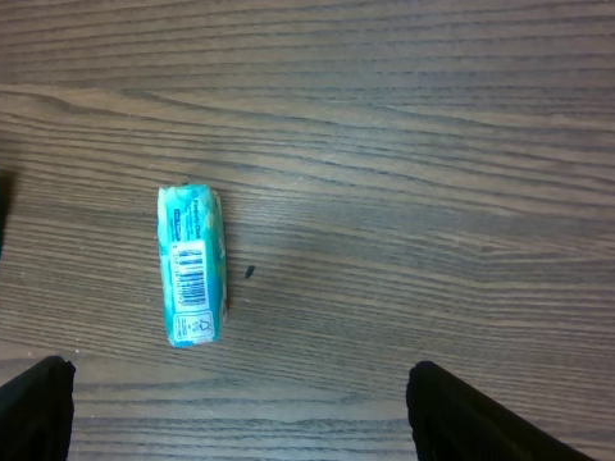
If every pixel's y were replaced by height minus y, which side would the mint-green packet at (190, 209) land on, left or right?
Left.
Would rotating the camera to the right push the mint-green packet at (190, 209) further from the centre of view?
Yes.
